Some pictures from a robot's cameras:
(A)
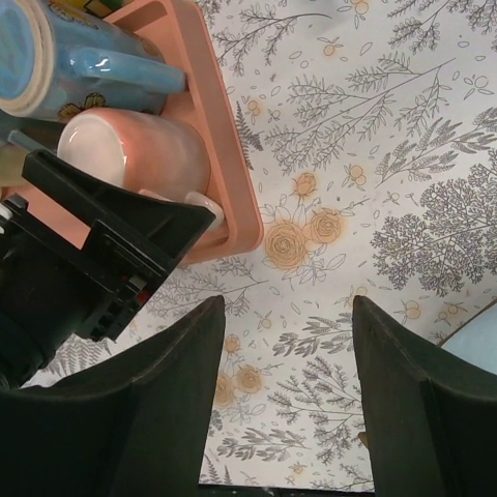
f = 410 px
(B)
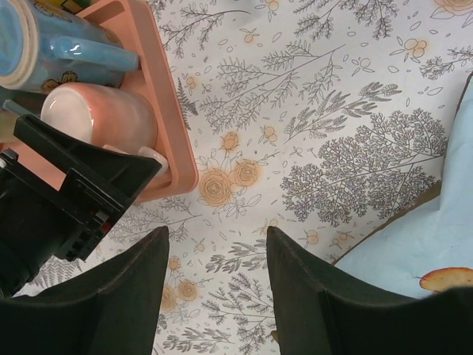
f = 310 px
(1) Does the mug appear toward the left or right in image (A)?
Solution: Left.
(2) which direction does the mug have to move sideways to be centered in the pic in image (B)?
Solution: Right.
